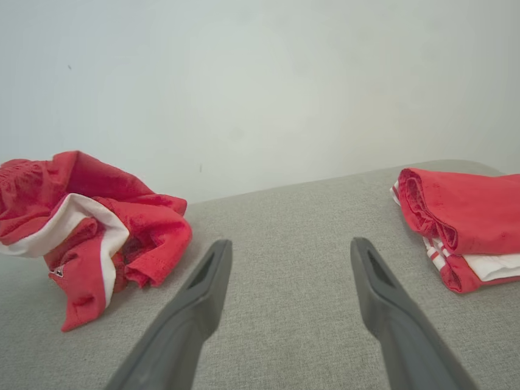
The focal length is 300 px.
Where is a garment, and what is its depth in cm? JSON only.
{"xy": [64, 209], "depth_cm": 23.8}
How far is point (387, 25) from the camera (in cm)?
52.5
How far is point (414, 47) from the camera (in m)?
0.55
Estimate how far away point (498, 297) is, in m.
0.21
